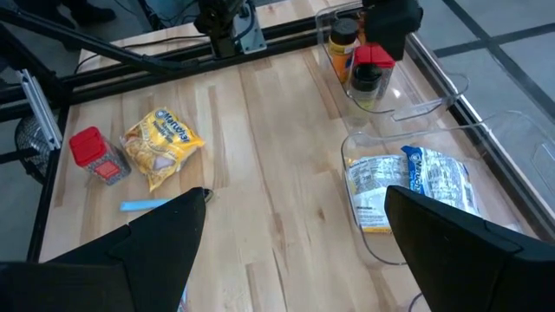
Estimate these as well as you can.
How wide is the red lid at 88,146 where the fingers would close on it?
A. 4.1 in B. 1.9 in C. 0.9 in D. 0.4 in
B.
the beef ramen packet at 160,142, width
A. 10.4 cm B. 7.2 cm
A.
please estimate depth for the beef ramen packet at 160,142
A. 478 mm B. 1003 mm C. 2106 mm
A.
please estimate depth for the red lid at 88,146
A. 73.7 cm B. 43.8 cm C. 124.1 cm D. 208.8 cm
B.
